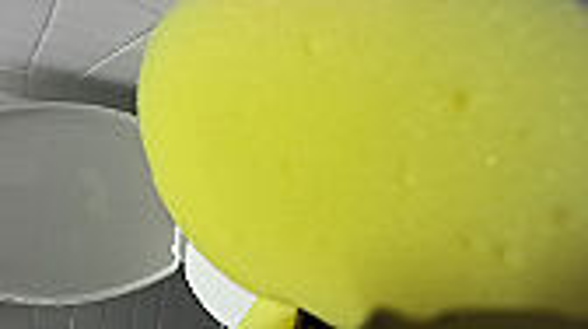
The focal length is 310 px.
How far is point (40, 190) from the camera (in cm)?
57.7
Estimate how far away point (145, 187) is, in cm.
68.9
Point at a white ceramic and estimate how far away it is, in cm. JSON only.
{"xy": [89, 246], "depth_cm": 62.4}
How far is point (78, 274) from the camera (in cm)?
59.6
